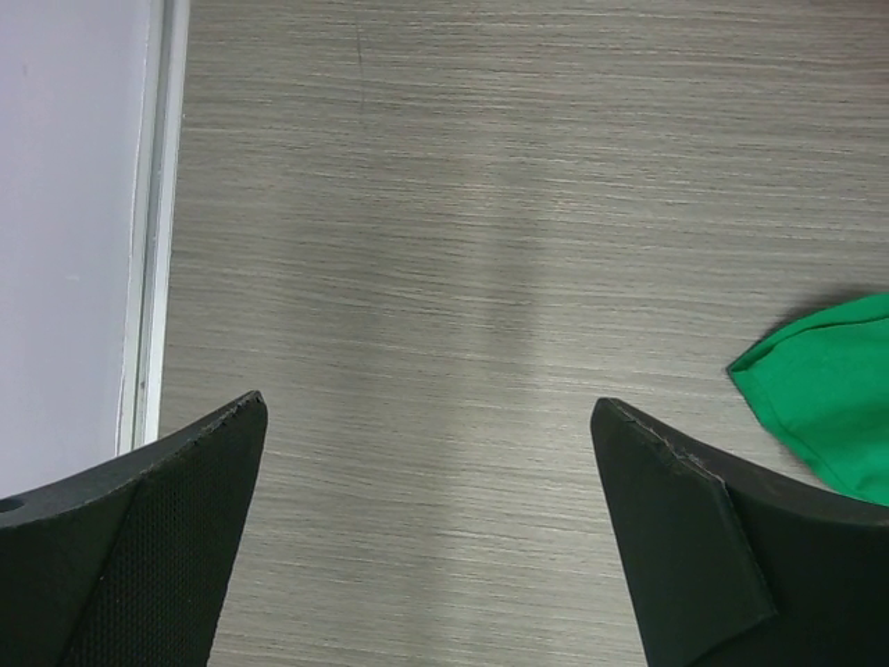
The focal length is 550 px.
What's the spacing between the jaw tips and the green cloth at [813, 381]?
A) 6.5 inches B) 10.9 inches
B)
